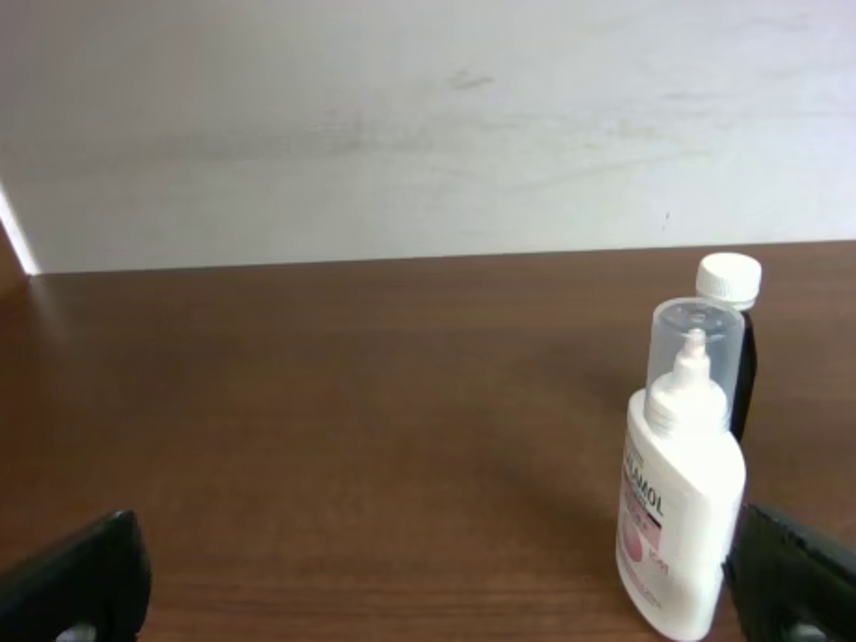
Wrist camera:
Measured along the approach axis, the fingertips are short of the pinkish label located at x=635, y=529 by 11.7 centimetres.
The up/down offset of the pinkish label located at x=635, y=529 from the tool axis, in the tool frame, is 11.5 centimetres down.
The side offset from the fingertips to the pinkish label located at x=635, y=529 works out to 8.0 centimetres right.
